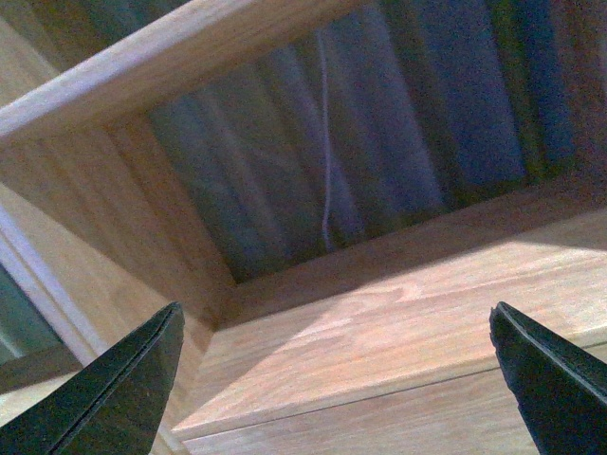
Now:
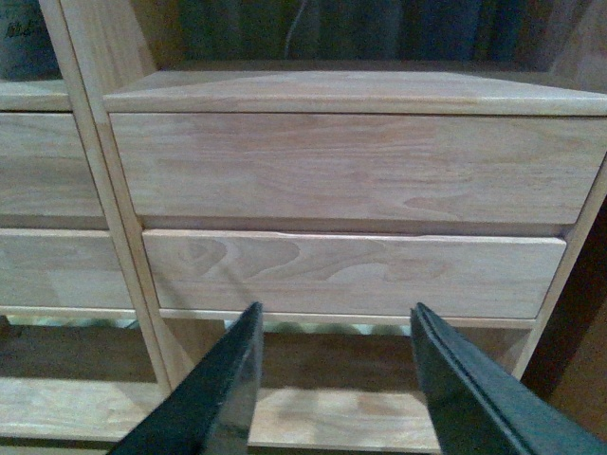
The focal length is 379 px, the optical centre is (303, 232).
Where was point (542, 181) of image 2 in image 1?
out of view
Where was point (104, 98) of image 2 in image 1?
[173, 431]
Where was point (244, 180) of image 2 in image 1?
out of view
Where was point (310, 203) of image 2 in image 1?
out of view
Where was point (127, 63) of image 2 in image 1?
[185, 365]
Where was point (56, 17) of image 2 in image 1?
hidden
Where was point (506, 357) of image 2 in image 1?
out of view
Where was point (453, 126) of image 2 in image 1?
hidden
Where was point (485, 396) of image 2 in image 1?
on the gripper
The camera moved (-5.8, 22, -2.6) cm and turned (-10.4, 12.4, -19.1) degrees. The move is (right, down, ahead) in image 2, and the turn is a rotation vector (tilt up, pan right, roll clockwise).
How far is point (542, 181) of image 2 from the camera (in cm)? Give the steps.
In image 1: out of view, so can't triangulate
Estimated depth ≈ 44.3 cm
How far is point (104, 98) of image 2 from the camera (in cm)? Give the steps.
In image 1: (173, 431)
Lens distortion: small
Without the rotation = (173, 431) rotated by (10.4, -12.4, 19.1) degrees = (34, 301)
Disparity in y = 301 − 98 = 203 px
Pixels from centre = 301 − 232 = 69 px
Depth = (focal length × move down − pixels from centre × move ahead) / disparity = (379 × 22 − 69 × (-2.6)) / 203 = (8338 − (-179.4)) / 203 = 8517.4 / 203 = 42.0 cm
